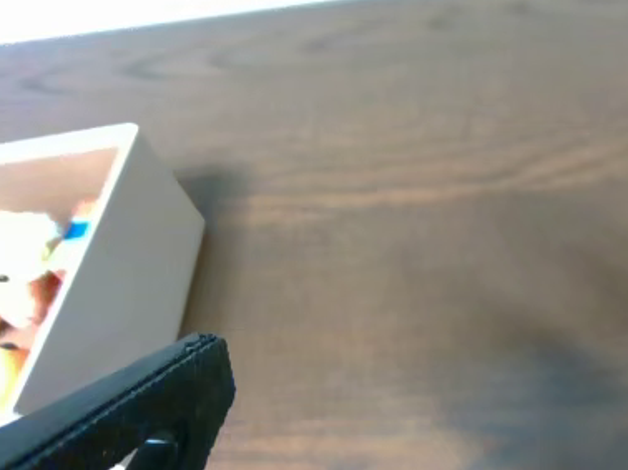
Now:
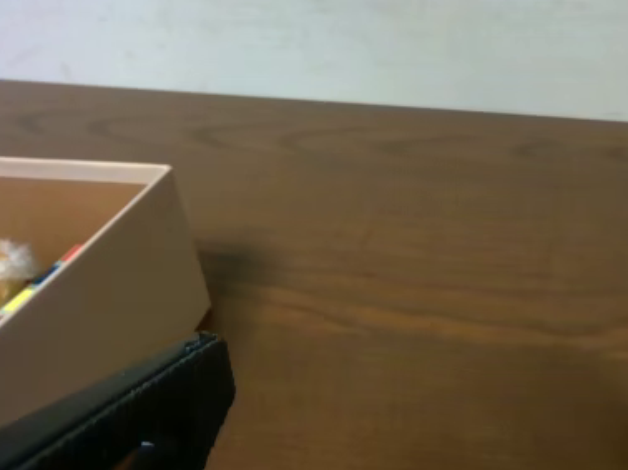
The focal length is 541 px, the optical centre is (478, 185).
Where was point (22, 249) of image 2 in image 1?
[43, 216]
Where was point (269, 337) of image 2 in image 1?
[261, 235]
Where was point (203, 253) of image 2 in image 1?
[184, 181]
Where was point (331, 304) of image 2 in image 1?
[301, 199]
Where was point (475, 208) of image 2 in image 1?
[402, 89]
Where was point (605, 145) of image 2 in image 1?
[509, 2]
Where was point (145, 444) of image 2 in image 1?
on the gripper
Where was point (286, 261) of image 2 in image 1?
[254, 172]
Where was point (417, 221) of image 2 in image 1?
[355, 112]
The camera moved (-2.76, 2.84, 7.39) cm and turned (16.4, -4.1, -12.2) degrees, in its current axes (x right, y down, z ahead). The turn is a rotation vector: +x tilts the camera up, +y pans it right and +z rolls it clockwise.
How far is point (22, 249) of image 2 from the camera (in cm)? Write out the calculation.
Match in image 1: (43, 216)
Lens distortion: too large to triangulate
Depth ≈ 26.3 cm
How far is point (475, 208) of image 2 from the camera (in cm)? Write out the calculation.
Match in image 1: (402, 89)
Lens distortion: small
With the camera's turn undone = (402, 89) rotated by (-16.4, 4.1, 12.2) degrees = (447, 235)
Shift in x = 447 − 475 = -28 px
Pixels from centre = 447 − 478 = -31 px
Depth = (focal length × move right − pixels from centre × move ahead) ÷ shift = (541 × (-2.76) − (-31) × 7.39) ÷ (-28) = (-1493.16 − (-229.09)) ÷ (-28) = -1264.07 ÷ (-28) = 45.1 cm
